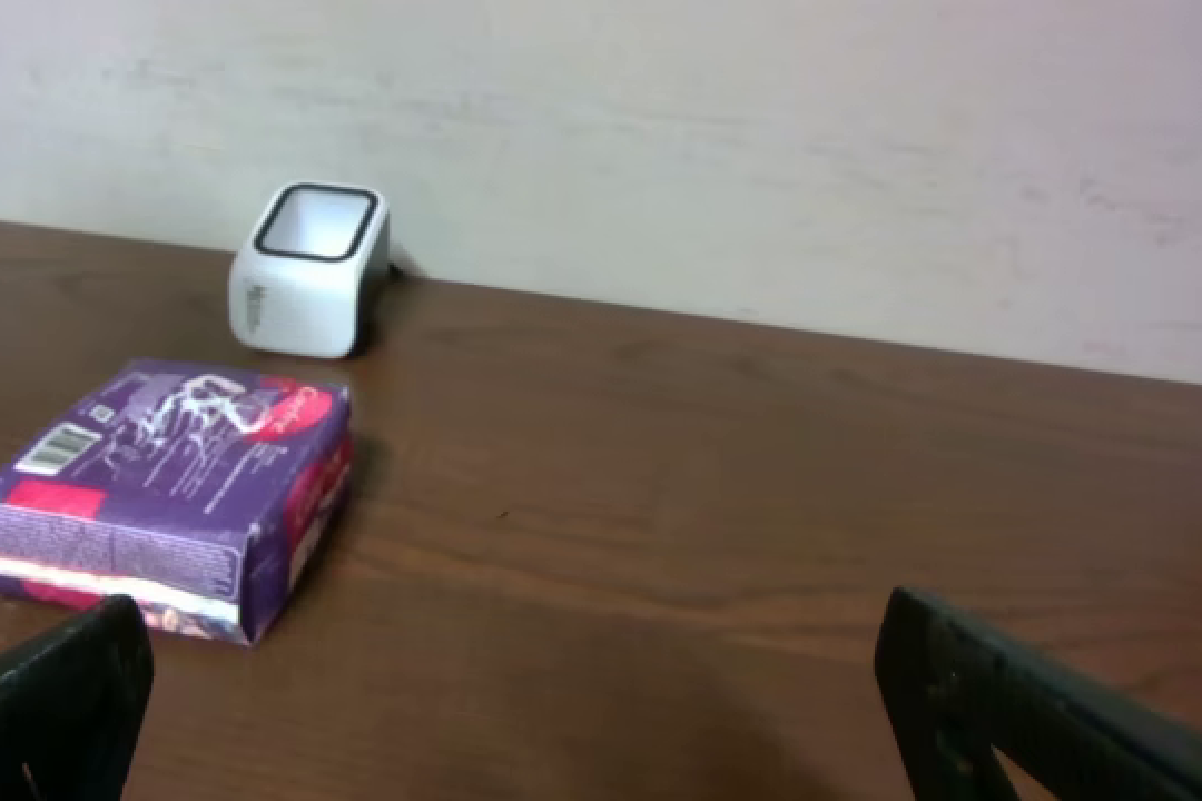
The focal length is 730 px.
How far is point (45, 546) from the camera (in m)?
0.266
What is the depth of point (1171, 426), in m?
0.474
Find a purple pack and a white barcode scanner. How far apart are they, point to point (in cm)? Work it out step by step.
Purple pack: pixel (161, 503), depth ≈ 26.8 cm
White barcode scanner: pixel (310, 265), depth ≈ 45.9 cm
Difference across the image ≈ 12.4 cm
Depth difference = 45.9 − 26.8 = 19.1 cm
Straight-line distance = √(difference across the image² + depth difference²) = √(12.4² + 19.1²) = 22.8 cm
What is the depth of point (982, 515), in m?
0.382
